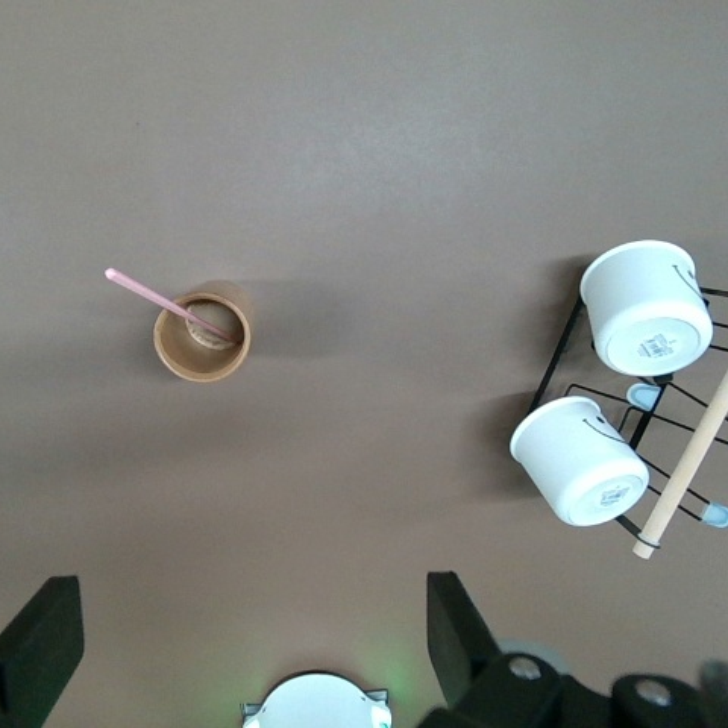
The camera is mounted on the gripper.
How far do the fingertips need to slide left or right to match up with the chopstick near (164,304)?
A: 9.2cm to the left
B: 9.2cm to the right
=> A: 9.2cm to the left
How far forward until the jaws are level with the chopstick near (164,304)?
A: 32.5cm
B: 18.1cm
C: 10.1cm
=> A: 32.5cm
For the chopstick near (164,304), give the up-or-down offset from the gripper's boresight in the wrist image.
A: 7.3cm down
B: 7.3cm up
=> B: 7.3cm up
